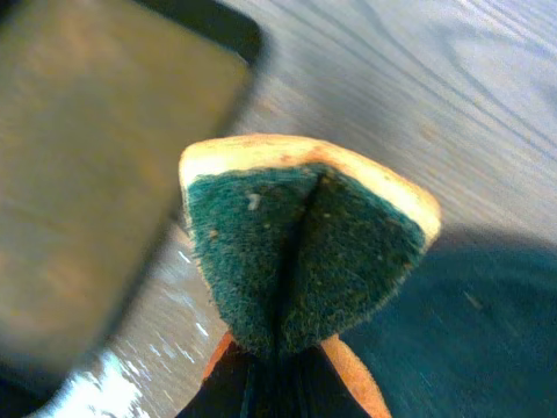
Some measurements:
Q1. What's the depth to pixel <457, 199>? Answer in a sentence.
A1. It's 0.285 metres away.

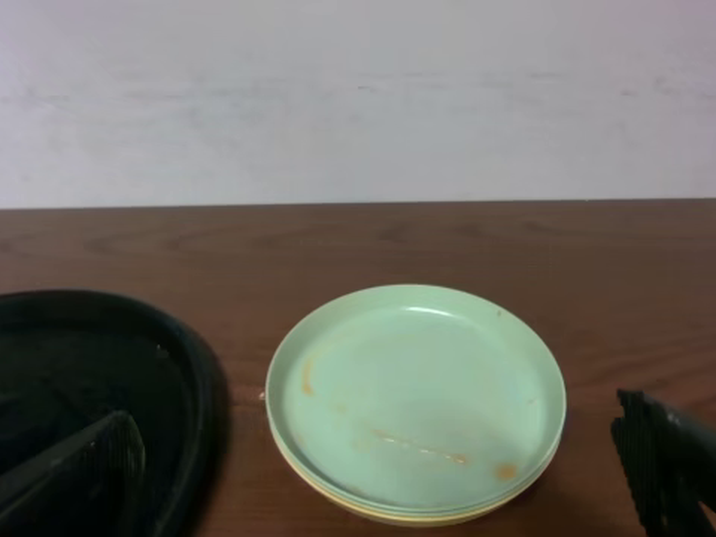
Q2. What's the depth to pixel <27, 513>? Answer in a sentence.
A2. It's 0.067 metres away.

